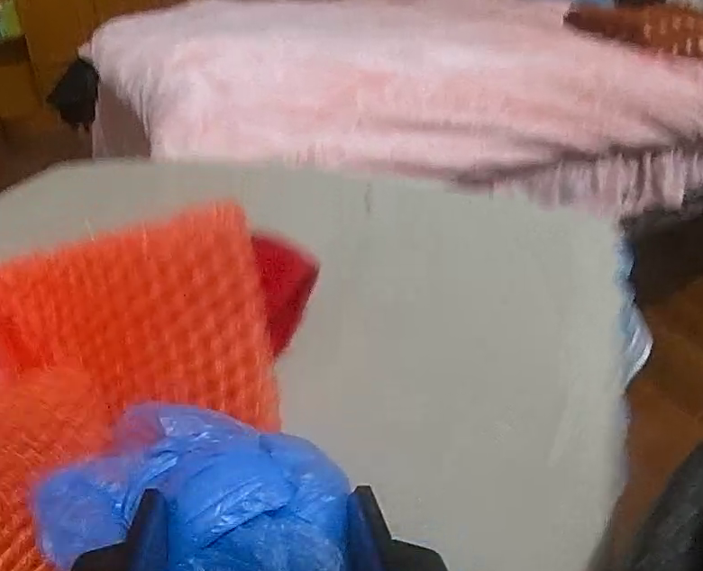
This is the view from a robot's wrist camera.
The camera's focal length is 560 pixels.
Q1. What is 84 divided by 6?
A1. 84 divided by 6 is 14.

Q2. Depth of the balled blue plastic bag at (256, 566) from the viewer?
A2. The estimated depth of the balled blue plastic bag at (256, 566) from the camera is 0.095 meters.

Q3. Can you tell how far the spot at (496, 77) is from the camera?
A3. In this image, the depth of the spot at (496, 77) is roughly 0.786 meters.

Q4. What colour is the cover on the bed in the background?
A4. The bed cover is pink.

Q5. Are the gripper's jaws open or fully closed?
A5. Open, around blue plastic

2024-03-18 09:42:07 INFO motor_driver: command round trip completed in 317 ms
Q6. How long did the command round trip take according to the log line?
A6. The command round trip took 317 ms.

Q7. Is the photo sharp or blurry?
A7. Somewhat blurry

